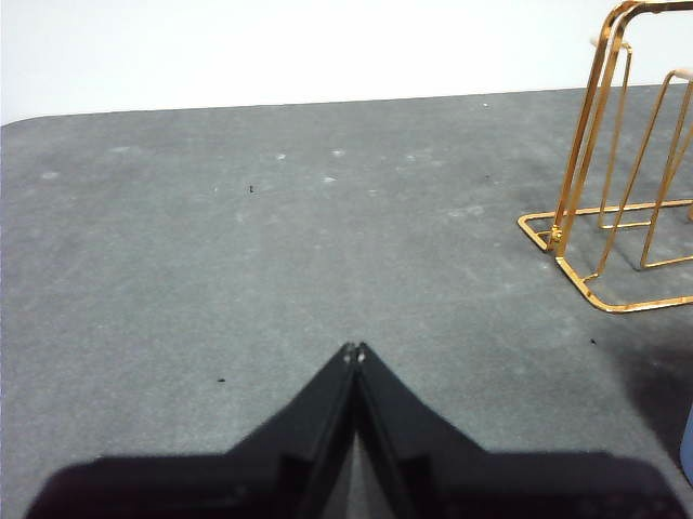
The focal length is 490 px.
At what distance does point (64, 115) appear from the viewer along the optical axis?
0.675 metres

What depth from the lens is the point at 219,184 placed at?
1.586 ft

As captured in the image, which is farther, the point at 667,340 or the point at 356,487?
the point at 667,340

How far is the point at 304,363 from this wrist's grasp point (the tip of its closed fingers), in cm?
15.5

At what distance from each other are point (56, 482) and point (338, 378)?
0.060 metres

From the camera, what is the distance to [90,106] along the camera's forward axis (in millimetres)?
680

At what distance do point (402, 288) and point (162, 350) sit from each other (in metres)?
0.158

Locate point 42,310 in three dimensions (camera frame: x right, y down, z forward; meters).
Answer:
(-0.205, 0.033, 0.325)

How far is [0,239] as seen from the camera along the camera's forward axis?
40.3 cm

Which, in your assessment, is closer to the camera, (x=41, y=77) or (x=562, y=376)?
(x=562, y=376)

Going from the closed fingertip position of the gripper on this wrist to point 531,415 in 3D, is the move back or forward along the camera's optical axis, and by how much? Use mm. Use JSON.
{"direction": "forward", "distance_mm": 117}

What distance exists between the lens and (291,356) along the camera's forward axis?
0.287 m

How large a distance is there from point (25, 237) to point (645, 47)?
830 millimetres

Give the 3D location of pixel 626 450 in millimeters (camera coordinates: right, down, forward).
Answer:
(128, 90, 233)

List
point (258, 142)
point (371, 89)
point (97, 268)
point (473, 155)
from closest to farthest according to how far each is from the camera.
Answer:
1. point (97, 268)
2. point (473, 155)
3. point (258, 142)
4. point (371, 89)

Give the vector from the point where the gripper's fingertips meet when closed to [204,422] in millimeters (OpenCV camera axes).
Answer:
(-76, 56, 118)

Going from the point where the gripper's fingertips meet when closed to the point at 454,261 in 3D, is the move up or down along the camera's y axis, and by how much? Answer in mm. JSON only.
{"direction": "up", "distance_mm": 26}

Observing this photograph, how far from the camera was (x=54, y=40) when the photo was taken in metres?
0.632

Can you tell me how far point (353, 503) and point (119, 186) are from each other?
15.55 inches

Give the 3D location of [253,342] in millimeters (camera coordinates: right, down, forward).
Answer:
(-61, 50, 297)

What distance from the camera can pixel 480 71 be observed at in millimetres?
720

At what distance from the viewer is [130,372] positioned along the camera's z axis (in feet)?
0.916

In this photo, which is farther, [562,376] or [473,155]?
[473,155]

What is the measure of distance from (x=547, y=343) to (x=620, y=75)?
0.639 m

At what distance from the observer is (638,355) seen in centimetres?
28.4

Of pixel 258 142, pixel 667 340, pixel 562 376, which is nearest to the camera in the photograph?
pixel 562 376

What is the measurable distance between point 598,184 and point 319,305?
1.019 ft
